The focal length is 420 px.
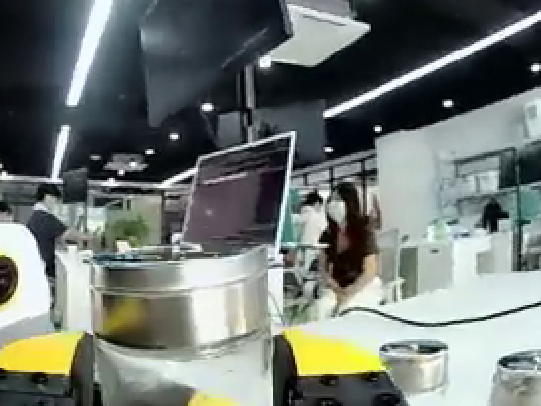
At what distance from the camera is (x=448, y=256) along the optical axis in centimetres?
321.8

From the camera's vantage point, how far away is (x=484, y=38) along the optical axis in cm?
340.3

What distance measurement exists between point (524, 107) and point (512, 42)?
861 millimetres

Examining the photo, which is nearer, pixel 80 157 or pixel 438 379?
pixel 438 379

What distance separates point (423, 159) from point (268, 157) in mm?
5277

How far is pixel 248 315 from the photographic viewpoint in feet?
0.32

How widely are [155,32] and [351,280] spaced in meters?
1.77

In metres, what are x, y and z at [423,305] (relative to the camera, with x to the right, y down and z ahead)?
(0.314, 0.212, 0.797)

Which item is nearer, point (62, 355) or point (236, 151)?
point (62, 355)

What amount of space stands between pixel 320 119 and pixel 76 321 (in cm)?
156.1

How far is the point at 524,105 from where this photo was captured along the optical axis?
15.022ft

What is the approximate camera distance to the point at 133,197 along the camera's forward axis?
6.04 m

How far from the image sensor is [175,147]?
5833mm

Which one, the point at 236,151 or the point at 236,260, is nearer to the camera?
the point at 236,260

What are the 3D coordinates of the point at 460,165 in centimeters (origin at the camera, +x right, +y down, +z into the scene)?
(258.4, -42.0, 523.3)

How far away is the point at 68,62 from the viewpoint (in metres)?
4.04

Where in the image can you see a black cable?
(486, 317)

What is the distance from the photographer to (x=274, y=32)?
678 mm
